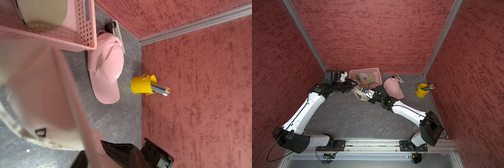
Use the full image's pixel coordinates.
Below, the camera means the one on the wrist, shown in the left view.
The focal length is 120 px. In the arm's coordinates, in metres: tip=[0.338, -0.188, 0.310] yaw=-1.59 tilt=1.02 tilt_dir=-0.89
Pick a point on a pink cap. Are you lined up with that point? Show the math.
Pink cap: pixel (105, 67)
Going straight down, the gripper lands at: (7, 119)
Gap right in the image ≈ 0.252 m
Gap up in the image ≈ 0.148 m
Image right, in the arm's axes = (cos(yaw), sin(yaw)) = (cos(-1.59), sin(-1.59)) = (-0.019, -1.000)
Image up, in the arm's axes = (-sin(yaw), cos(yaw)) = (1.000, -0.019)
Move = gap right × image right + gap up × image up = 0.252 × (-0.019, -1.000) + 0.148 × (1.000, -0.019) = (0.143, -0.255) m
New position = tip + move = (0.338, -0.188) + (0.143, -0.255) = (0.481, -0.443) m
Distance to move = √(0.143² + (-0.255)²) = 0.292 m
Lined up (within 0.02 m)? 0.292 ≥ 0.02, so no
